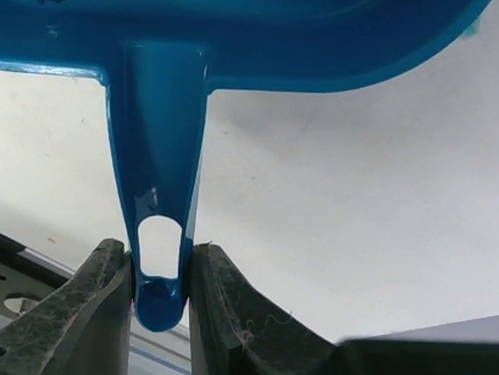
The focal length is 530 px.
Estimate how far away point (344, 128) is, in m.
0.18
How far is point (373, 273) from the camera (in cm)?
26.5
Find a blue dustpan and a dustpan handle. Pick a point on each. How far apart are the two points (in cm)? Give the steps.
Blue dustpan: pixel (276, 14), depth ≈ 11.8 cm
Dustpan handle: pixel (154, 84), depth ≈ 10.9 cm
Difference across the image ≈ 3.2 cm
Depth difference = 11.8 − 10.9 = 0.9 cm
Straight-line distance = √(difference across the image² + depth difference²) = √(3.2² + 0.9²) = 3.3 cm
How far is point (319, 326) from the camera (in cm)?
33.2
